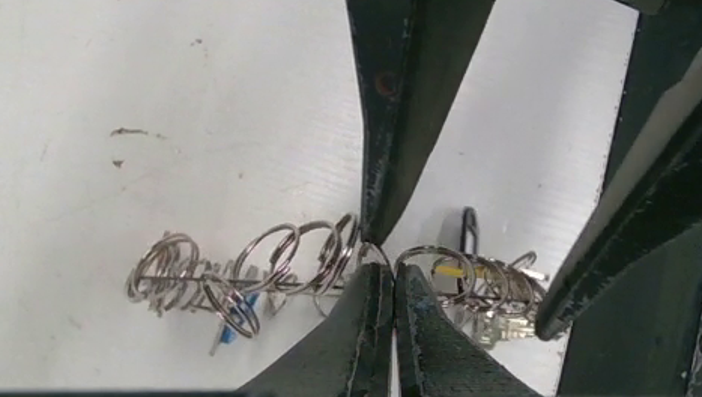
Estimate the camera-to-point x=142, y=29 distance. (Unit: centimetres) 33.5 cm.
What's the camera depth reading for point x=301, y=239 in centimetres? 31.5 cm.
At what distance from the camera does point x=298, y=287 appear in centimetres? 30.8 cm.
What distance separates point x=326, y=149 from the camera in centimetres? 32.2 cm.
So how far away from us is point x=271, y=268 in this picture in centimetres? 31.3 cm.
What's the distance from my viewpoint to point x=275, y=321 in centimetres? 31.0 cm.
